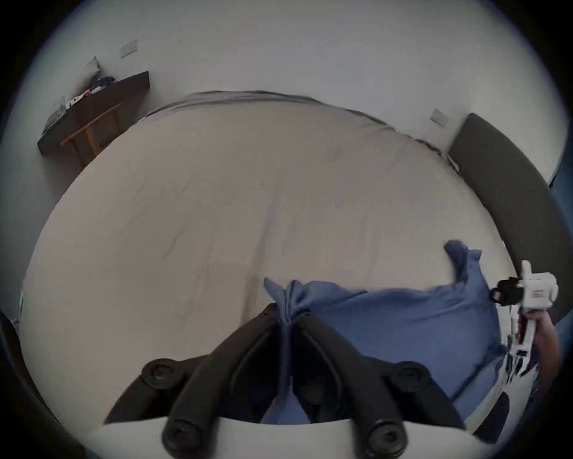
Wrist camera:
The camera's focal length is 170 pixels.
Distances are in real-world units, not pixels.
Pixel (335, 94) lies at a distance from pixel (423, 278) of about 1035 mm.
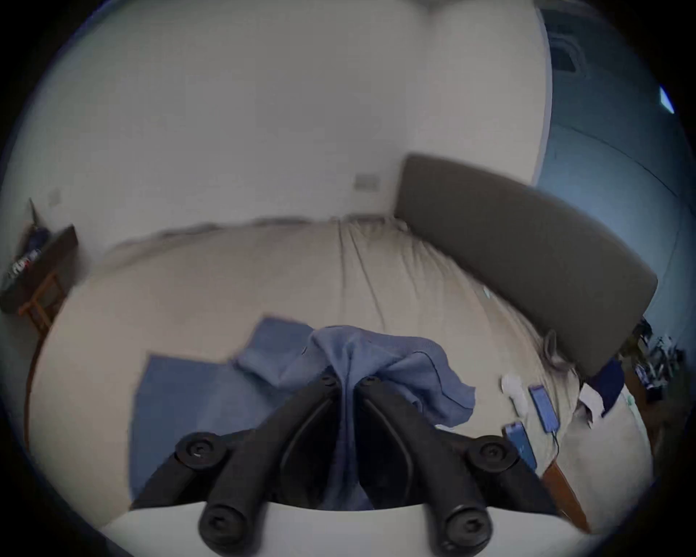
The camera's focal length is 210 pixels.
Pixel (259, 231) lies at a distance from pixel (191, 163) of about 531 mm.
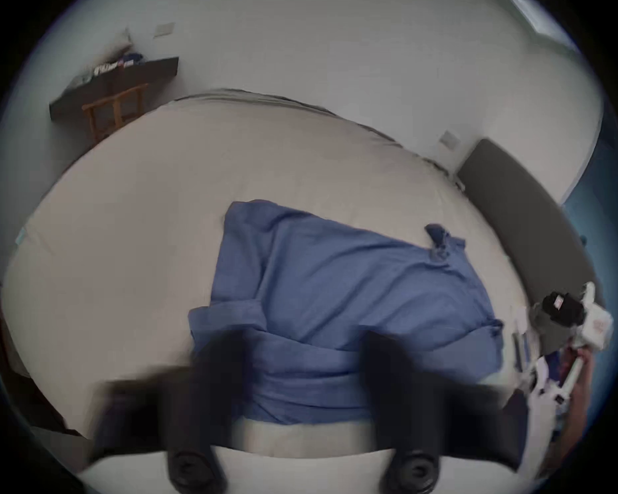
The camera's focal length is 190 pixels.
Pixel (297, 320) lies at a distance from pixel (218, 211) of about 203 mm.
